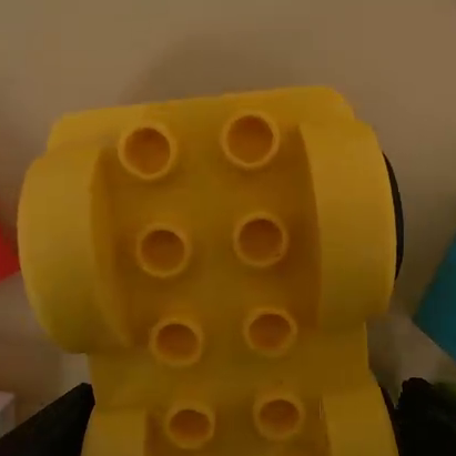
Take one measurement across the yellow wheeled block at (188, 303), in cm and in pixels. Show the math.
Physical size ≈ 5.4 cm
Edge pixels: (35, 308), (388, 298)
Size in the image = √((388 − 35)² + (308 − 298)²) = 353 px
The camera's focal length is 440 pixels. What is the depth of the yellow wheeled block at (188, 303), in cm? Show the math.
Distance = focal length × physical size / size in the image = 440 × 5.4 / 353 = 6.7 cm
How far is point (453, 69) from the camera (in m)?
0.089
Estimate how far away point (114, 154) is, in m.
0.068
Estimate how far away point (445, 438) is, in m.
0.072
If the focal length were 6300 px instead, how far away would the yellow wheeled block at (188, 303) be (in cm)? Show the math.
Distance = focal length × physical size / size in the image = 6300 × 5.4 / 353 = 96.4 cm
